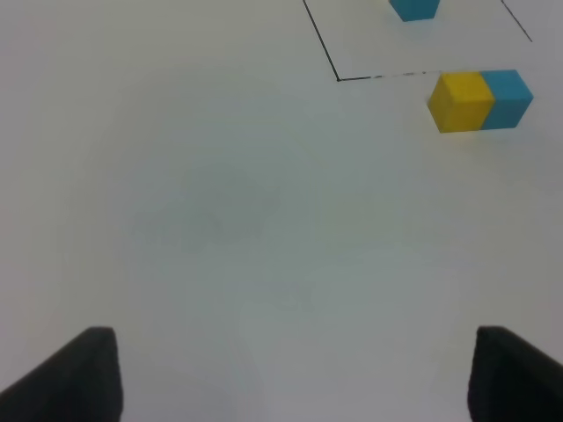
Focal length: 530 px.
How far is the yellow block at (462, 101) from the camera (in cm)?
48.2
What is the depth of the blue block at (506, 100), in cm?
49.3
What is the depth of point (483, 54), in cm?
57.9
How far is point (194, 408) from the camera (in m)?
0.339
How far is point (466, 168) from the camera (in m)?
0.477
